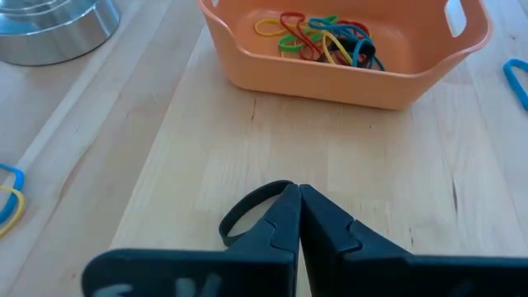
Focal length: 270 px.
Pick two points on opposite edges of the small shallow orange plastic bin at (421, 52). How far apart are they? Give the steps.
Physical size ≈ 16.8 cm
Edge pixels: (219, 54), (468, 54)
Size in the image = 468 − 219 = 249 px
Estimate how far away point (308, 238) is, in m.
0.087
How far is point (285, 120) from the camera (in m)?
0.228
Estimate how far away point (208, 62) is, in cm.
26.0
